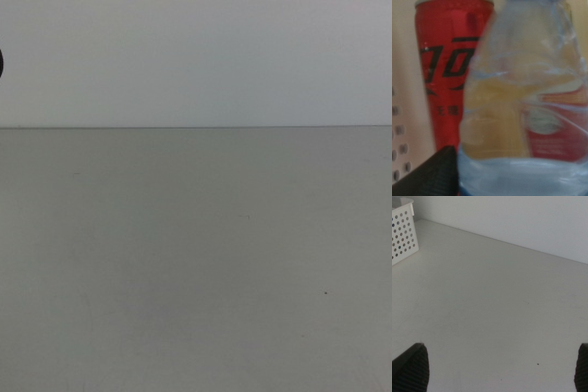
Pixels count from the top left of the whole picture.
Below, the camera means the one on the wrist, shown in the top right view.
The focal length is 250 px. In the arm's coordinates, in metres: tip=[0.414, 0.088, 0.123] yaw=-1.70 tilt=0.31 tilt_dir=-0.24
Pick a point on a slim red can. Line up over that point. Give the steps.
Slim red can: at (453, 60)
Where the gripper would land: (535, 161)
Gap right in the picture ≈ -0.045 m
Gap up in the picture ≈ 0.054 m
Picture right, in the arm's axes = (cos(yaw), sin(yaw)) = (cos(-1.70), sin(-1.70)) = (-0.129, -0.992)
Picture up, in the arm's axes = (-sin(yaw), cos(yaw)) = (0.992, -0.129)
Move = gap right * picture right + gap up * picture up = -0.045 * (-0.129, -0.992) + 0.054 * (0.992, -0.129) = (0.059, 0.038) m
Goal = tip + move = (0.414, 0.088) + (0.059, 0.038) = (0.473, 0.126) m
Length of the move = sqrt(0.059^2 + 0.038^2) = 0.070 m
Lined up before moving (within 0.02 m)? 0.070 >= 0.02, so no
